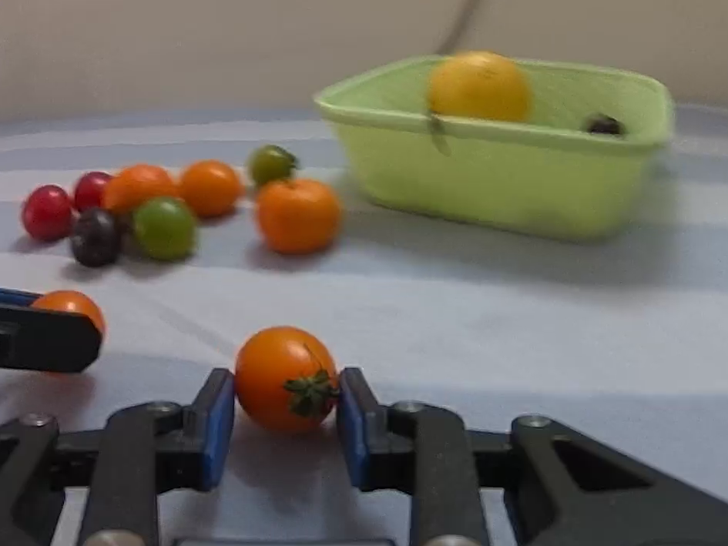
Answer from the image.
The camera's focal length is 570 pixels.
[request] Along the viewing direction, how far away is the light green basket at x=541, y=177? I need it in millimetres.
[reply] about 240 millimetres
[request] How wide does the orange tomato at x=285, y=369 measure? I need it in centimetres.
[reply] about 2.6 centimetres
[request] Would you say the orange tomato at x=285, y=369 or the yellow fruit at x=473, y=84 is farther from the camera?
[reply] the yellow fruit
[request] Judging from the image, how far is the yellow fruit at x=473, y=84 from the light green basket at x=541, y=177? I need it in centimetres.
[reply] about 10.3 centimetres
